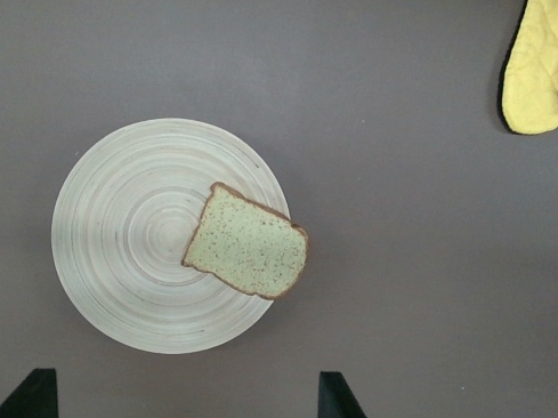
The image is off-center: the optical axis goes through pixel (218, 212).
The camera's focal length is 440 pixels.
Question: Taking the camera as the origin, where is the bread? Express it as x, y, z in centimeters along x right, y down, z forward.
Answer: (3.1, 3.7, 54.7)

